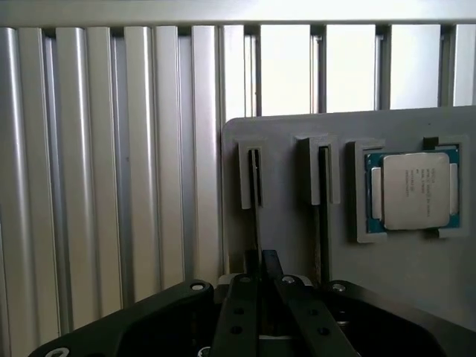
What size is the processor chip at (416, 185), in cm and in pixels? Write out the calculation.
Physical span ≈ 4.2 cm
Edge pixels: (416, 153), (416, 228)
Apparent span = 228 - 153 = 75 px
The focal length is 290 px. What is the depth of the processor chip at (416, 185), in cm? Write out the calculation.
Distance = focal length * physical span / apparent span = 290 * 4.2 / 75 = 16.2 cm
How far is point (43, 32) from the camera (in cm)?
17.4
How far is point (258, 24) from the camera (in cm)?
17.6
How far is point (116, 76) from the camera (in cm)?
17.8
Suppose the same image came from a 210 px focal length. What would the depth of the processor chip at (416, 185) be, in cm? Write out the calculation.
Distance = focal length * physical span / apparent span = 210 * 4.2 / 75 = 11.8 cm
